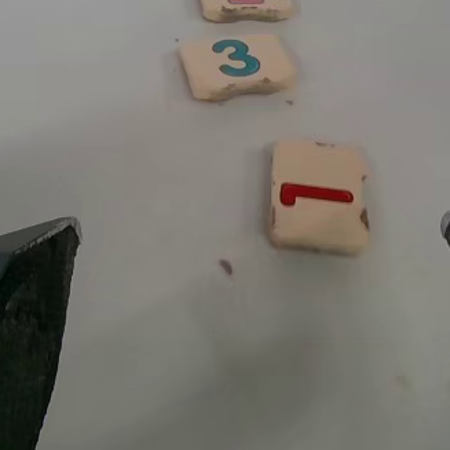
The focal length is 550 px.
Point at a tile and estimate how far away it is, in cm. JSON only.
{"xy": [318, 211], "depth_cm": 15.4}
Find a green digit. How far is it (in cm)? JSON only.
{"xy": [242, 52], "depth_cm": 19.0}
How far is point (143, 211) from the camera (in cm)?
15.0
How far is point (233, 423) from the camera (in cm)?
11.7
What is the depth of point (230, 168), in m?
0.162
